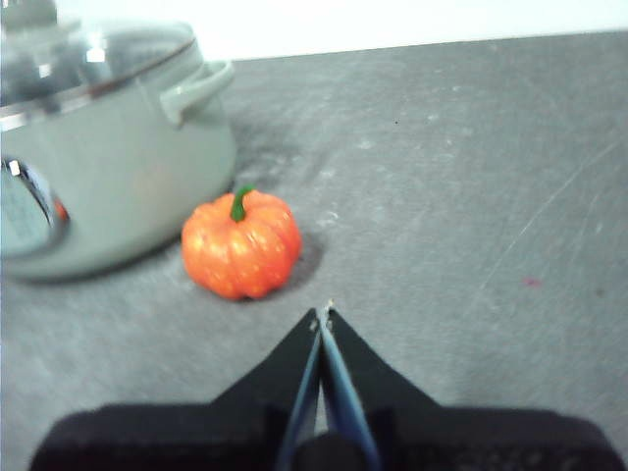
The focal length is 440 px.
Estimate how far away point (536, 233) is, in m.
0.31
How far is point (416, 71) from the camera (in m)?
0.63
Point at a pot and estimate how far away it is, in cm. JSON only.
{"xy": [119, 142], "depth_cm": 30.3}
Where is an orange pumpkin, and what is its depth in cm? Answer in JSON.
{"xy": [240, 239], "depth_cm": 28.5}
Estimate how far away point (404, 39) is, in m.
0.73
